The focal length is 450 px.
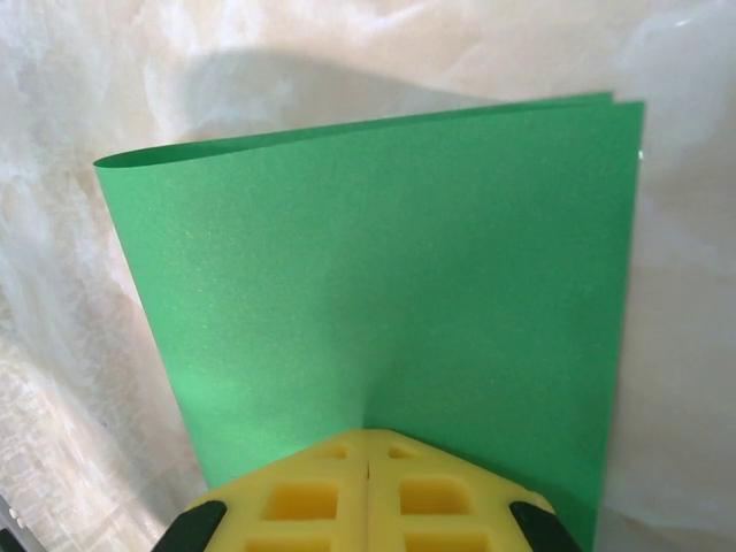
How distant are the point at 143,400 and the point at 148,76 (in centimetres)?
10.4

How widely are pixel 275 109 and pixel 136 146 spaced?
51mm

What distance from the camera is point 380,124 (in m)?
0.071

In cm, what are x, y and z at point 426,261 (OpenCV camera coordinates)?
(0.9, -0.3, 6.9)

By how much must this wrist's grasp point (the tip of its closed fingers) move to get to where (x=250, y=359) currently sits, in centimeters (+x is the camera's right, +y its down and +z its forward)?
(-2.6, -1.9, 0.3)

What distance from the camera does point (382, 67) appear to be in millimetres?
69

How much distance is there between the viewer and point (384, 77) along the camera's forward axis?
2.72 inches

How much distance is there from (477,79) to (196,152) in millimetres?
62

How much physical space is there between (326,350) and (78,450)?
19.2 cm

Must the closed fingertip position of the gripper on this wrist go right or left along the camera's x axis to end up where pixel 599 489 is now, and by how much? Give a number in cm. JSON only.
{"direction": "right", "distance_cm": 3.4}

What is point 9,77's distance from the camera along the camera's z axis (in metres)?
0.143

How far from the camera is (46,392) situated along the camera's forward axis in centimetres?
21.6

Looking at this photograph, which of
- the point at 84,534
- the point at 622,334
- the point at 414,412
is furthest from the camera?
the point at 84,534

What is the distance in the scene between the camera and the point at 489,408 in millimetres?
72

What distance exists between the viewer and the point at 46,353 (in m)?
0.199

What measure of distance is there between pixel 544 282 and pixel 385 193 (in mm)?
26

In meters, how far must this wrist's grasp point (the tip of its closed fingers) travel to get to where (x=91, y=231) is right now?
0.111

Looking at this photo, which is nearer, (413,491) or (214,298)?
(413,491)

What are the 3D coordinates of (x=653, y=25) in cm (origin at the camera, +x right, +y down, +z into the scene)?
(3.1, -2.8, 4.9)

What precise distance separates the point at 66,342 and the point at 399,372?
6.45 inches

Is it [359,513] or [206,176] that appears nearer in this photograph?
[359,513]

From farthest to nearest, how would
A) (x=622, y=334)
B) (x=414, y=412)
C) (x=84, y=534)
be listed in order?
(x=84, y=534)
(x=414, y=412)
(x=622, y=334)

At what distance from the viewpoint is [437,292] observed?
0.228 ft

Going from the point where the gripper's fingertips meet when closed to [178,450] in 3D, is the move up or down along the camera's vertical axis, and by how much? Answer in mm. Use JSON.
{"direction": "down", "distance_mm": 20}

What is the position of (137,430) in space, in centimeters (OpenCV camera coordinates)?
(-8.4, 5.4, 16.3)

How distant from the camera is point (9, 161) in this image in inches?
6.40

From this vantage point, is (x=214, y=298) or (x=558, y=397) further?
(x=214, y=298)
